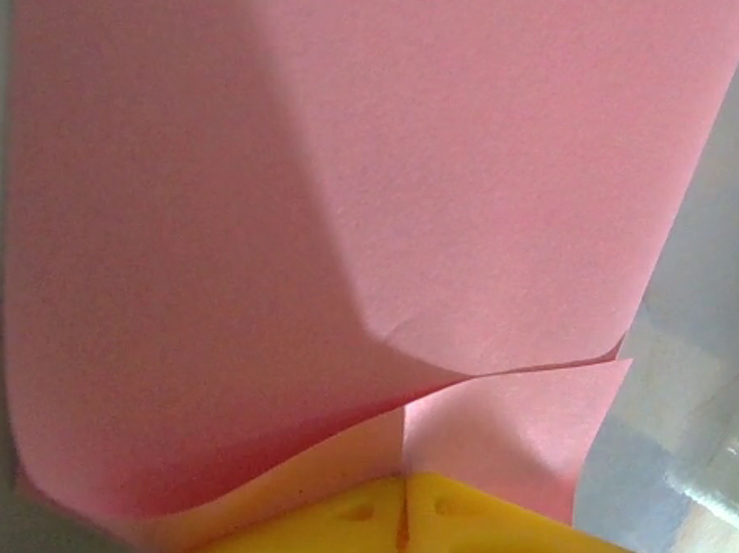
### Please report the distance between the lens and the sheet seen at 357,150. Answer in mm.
64mm.

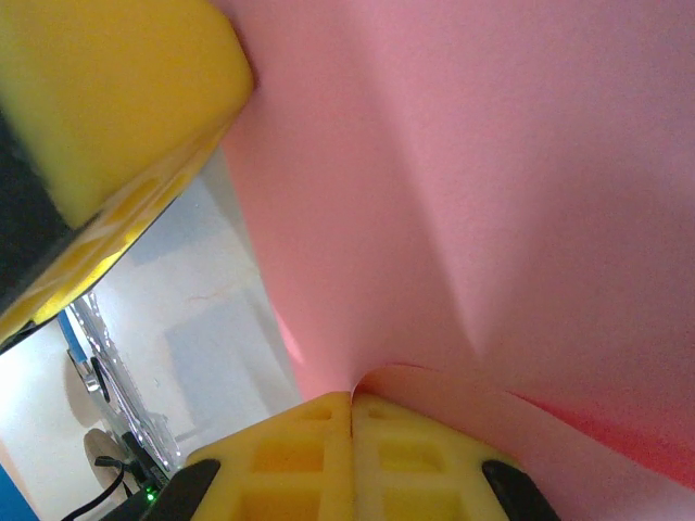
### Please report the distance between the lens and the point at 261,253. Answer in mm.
98mm.

